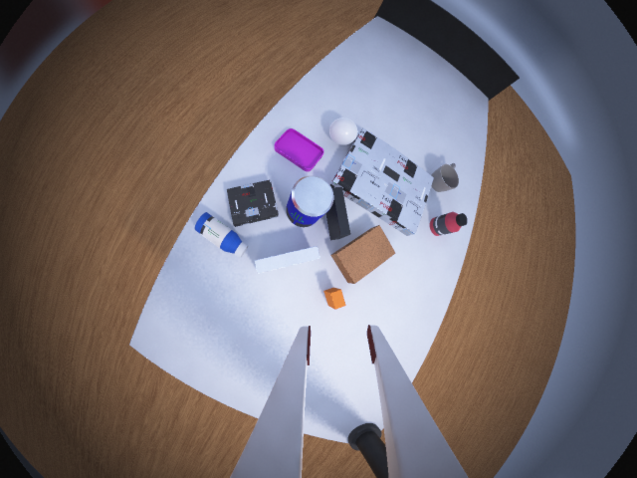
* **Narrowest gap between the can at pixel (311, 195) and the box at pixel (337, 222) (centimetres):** 1.2 cm
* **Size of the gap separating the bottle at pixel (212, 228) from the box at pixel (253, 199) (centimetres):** 0.9 cm
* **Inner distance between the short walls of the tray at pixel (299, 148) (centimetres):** 10.0 cm
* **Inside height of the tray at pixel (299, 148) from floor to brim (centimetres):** 1.1 cm
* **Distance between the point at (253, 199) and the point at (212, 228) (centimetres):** 9.9 cm
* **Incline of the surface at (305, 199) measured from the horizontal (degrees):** 0°
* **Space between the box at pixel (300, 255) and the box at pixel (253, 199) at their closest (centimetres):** 7.9 cm
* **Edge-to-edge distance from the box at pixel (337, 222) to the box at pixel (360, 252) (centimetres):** 1.8 cm
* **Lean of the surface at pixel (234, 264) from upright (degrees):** 90°
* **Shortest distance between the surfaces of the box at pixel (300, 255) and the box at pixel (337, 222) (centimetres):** 4.6 cm
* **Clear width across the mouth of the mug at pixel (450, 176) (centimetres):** 6.7 cm
